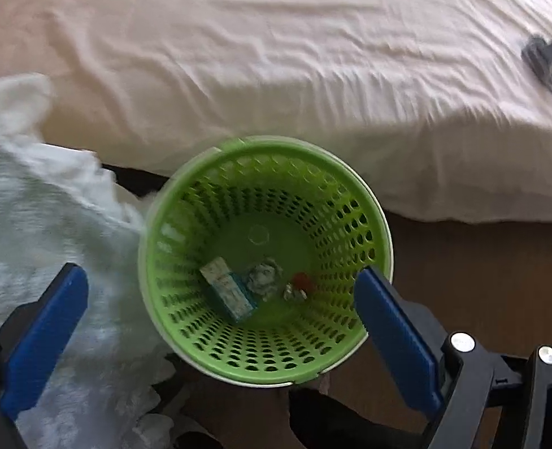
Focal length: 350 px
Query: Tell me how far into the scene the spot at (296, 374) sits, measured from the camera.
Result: 33.8 centimeters
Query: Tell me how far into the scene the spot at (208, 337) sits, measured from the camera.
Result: 41.7 centimeters
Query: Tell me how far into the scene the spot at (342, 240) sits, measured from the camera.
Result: 47.3 centimeters
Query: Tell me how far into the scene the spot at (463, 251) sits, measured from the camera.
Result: 93.8 centimeters
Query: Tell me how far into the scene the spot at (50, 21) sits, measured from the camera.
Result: 39.9 centimeters
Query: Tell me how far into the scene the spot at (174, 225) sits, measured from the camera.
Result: 40.2 centimeters
